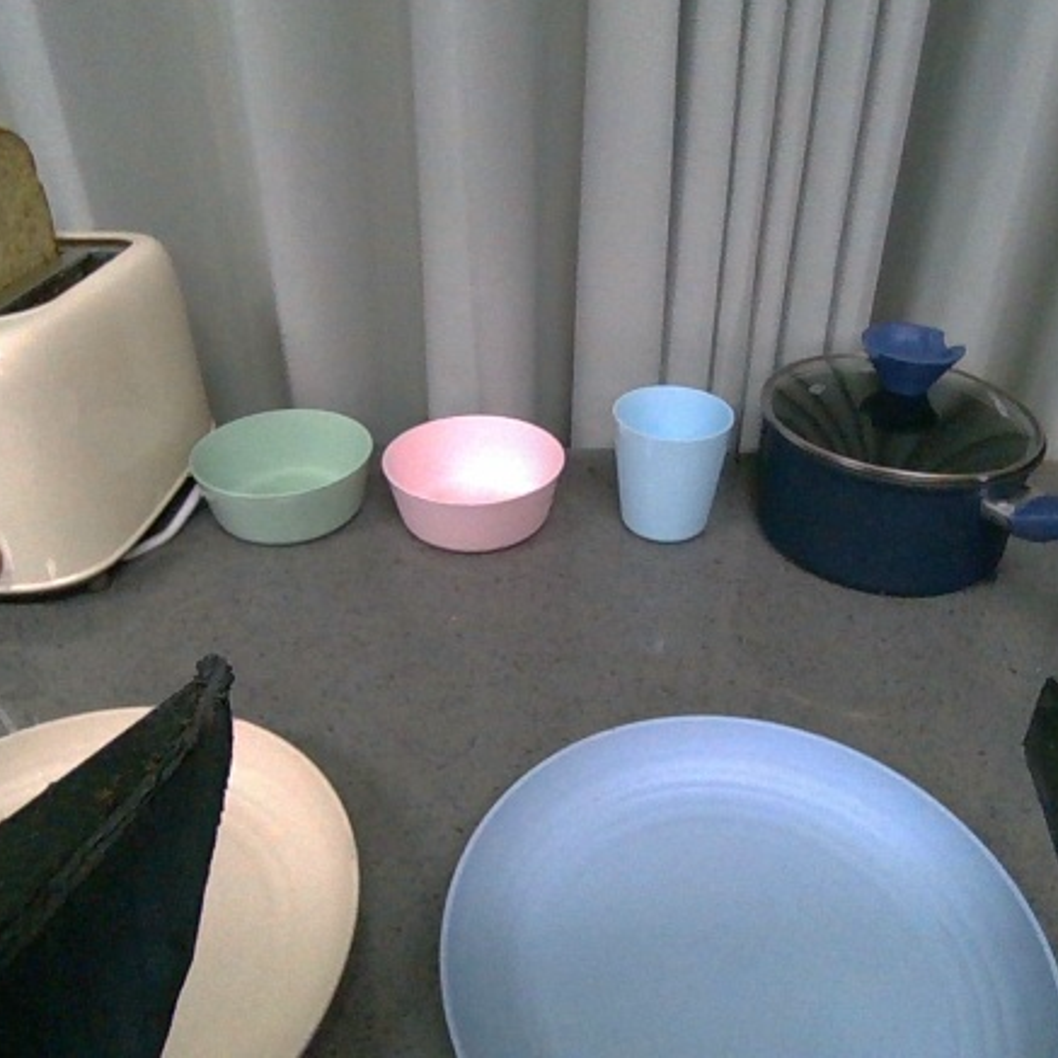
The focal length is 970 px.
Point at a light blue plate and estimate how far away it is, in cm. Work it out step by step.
Pixel: (746, 911)
Opposite edges: (451, 887), (1018, 887)
Size in pixels = 1018 - 451 = 567 px
True size ≈ 22.0 cm
Depth = focal length * true size / size in pixels = 970 * 22.0 / 567 = 37.6 cm
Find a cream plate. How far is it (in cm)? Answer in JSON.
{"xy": [291, 853], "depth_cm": 39.3}
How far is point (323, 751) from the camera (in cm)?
46.5
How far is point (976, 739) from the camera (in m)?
0.48
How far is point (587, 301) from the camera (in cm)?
68.3
